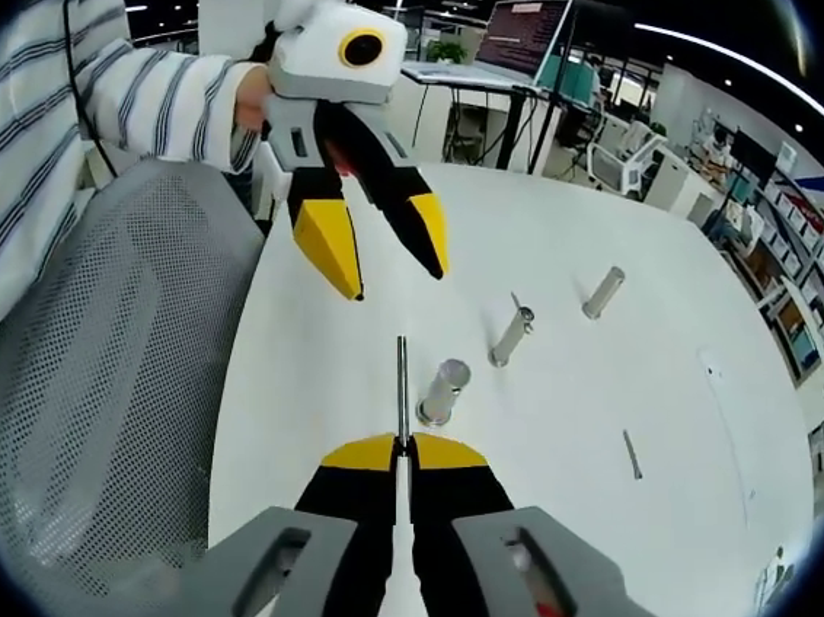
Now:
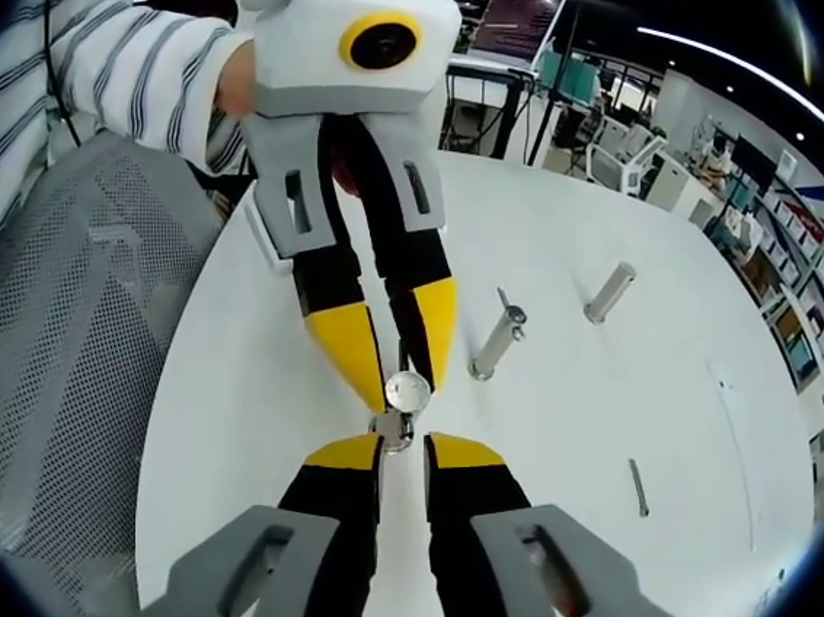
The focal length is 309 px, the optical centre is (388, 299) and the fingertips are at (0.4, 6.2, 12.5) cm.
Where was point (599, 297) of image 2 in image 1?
[595, 296]
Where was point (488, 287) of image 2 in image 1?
[503, 290]
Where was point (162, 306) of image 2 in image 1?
[218, 315]
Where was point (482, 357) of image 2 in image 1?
[499, 348]
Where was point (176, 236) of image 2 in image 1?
[225, 248]
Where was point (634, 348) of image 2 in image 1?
[626, 339]
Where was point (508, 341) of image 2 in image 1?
[521, 334]
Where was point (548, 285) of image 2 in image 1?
[550, 286]
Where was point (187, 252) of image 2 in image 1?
[236, 264]
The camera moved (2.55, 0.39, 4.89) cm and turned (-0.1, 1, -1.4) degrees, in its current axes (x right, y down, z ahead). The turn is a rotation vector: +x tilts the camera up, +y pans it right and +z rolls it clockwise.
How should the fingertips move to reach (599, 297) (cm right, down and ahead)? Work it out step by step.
Match in image 1: (595, 296)
Lens distortion: too large to triangulate
Depth ≈ 24.3 cm
Right of the camera ≈ 19.9 cm
Down from the camera ≈ -0.2 cm
Offset = (right, down, depth) - fingertips = (19.9, -0.2, 24.3) - (0.4, 6.2, 12.5) = (19.5, -6.4, 11.8) cm
Between the fingers? no
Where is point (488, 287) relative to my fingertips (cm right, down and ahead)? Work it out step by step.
Match in image 1: (503, 290)
Lens distortion: small
Corrected for the turn = (503, 290) rotated by (0.1, -1, 1.4) degrees = (497, 292)
Parallax in x = 497 - 488 = 9 px, too small to triangulate
Depth ≈ 26.7 cm
Right of the camera ≈ 9.0 cm
Down from the camera ≈ -1.1 cm
Offset = (right, down, depth) - fingertips = (9.0, -1.1, 26.7) - (0.4, 6.2, 12.5) = (8.6, -7.3, 14.2) cm
Between the fingers? no
